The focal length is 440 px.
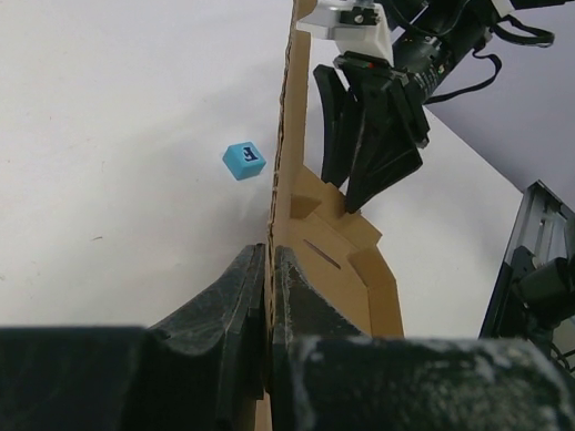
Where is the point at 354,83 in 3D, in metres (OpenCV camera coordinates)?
(0.056, -0.111, 0.363)

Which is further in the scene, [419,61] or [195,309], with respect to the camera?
[419,61]

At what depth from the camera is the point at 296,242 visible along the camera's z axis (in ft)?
1.185

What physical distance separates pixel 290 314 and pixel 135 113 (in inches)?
14.51

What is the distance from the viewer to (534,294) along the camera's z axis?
496mm

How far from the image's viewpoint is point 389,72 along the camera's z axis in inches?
13.05

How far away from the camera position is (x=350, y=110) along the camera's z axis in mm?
386

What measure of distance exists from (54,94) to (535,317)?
55.2 centimetres

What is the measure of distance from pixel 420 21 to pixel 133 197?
0.925 ft

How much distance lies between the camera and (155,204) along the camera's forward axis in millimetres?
357

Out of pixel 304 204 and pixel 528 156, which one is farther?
pixel 528 156

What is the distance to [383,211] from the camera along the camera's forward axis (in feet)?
1.652

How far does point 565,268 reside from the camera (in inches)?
18.56

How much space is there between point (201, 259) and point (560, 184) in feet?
2.093

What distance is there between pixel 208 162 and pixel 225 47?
0.701 feet

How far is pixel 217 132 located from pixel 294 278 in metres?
0.358

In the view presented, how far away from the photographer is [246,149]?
16.63 inches

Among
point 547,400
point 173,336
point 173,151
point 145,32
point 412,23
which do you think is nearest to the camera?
point 547,400

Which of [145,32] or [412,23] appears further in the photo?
[145,32]

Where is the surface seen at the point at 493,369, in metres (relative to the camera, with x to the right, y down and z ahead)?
(0.016, 0.012, 0.034)

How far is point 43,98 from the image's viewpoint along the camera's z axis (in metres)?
0.366

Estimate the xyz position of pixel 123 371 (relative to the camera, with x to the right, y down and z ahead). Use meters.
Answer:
(-0.012, 0.012, 0.033)

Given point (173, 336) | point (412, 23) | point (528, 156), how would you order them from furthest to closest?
point (528, 156) → point (412, 23) → point (173, 336)
